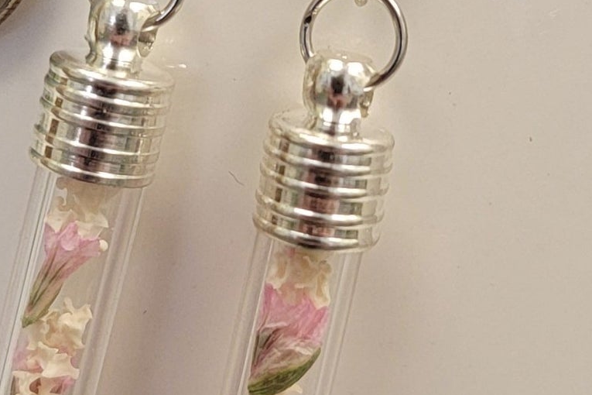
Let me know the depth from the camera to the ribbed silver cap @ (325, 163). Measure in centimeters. about 10.3 centimeters
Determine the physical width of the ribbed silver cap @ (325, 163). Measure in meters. about 0.007 meters
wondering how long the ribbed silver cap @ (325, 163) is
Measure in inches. about 0.4 inches
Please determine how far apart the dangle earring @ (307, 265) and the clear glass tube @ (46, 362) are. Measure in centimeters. about 1.6 centimeters
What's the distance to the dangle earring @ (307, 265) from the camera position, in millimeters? about 107 millimeters
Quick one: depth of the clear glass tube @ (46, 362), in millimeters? about 110 millimeters
